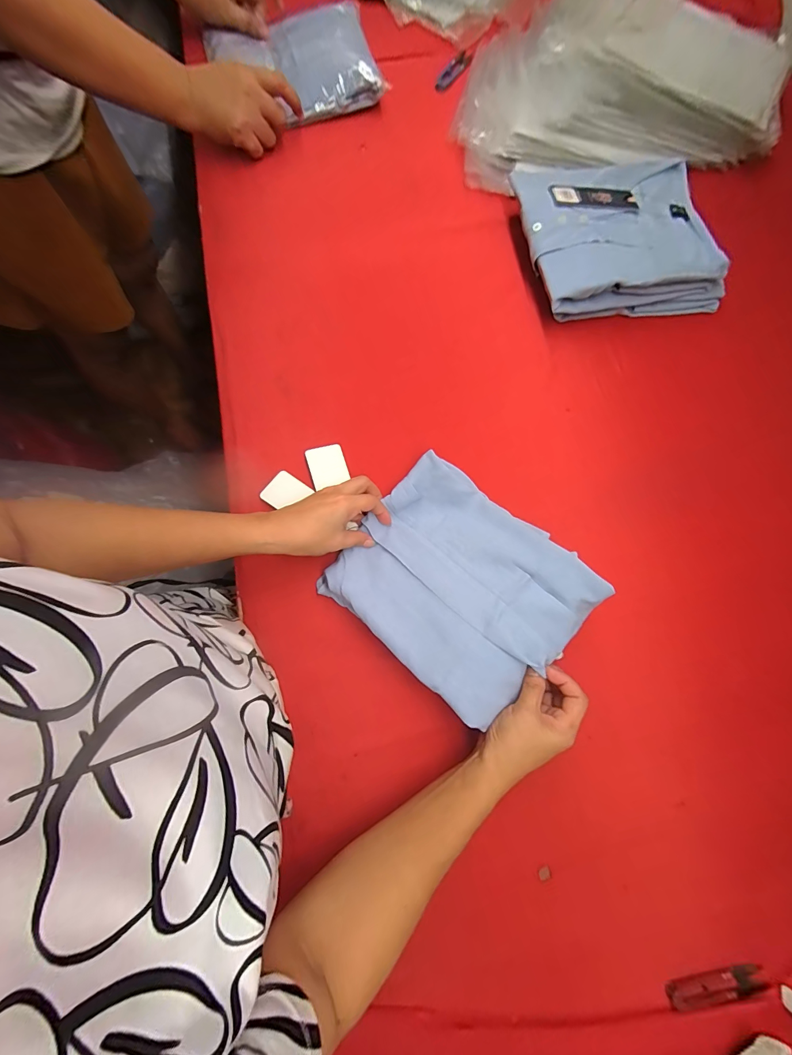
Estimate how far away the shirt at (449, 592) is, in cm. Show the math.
Edges: (383, 498), (559, 657)
Actual span: about 26.0 cm
Span in the image = sqrt((559 - 383)^2 + (657 - 498)^2) = 237 px
Focal length: about 350 px
Depth = focal length * actual span / span in the image = 350 * 26.0 / 237 = 38.4 cm
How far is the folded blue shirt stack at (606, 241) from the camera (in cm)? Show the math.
Edges: (529, 257), (727, 257)
Actual span: about 28.7 cm
Span in the image = 727 - 529 = 198 px
Depth = focal length * actual span / span in the image = 350 * 28.7 / 198 = 50.7 cm
